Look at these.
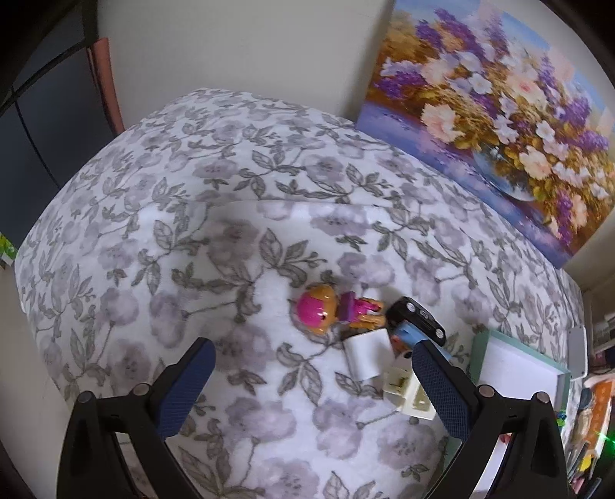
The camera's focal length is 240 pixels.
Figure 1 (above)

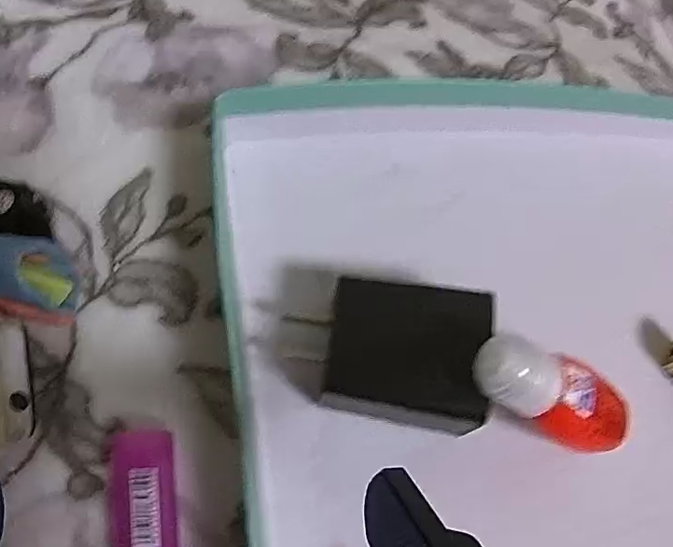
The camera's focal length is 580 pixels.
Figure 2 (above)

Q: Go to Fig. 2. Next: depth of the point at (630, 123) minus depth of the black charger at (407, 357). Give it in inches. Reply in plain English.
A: The point at (630, 123) is farther from the camera than the black charger at (407, 357) by 3.4 inches.
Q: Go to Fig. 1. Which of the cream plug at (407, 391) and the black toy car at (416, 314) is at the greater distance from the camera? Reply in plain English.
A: Of the cream plug at (407, 391) and the black toy car at (416, 314), the one sitting further away is the black toy car.
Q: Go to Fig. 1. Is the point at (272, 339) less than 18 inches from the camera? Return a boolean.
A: true
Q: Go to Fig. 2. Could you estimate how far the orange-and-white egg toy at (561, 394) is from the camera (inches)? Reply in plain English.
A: Along the camera's viewing axis, the orange-and-white egg toy at (561, 394) is 6.2 inches out.
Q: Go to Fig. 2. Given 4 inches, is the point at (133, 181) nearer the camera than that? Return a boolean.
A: false
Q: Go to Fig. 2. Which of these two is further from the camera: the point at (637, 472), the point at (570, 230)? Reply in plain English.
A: Between the point at (570, 230) and the point at (637, 472), the one that lies farther from the camera is the point at (570, 230).
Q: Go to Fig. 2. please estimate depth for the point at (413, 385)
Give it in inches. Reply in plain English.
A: The camera depth at the point at (413, 385) is 6.5 inches.
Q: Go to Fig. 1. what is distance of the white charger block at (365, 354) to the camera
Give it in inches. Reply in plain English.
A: From the lens, the white charger block at (365, 354) is about 8.0 inches away.
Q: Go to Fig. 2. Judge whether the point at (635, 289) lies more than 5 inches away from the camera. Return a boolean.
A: true
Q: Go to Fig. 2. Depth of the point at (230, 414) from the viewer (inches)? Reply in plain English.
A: The picture puts the point at (230, 414) at a depth of 7.2 inches.
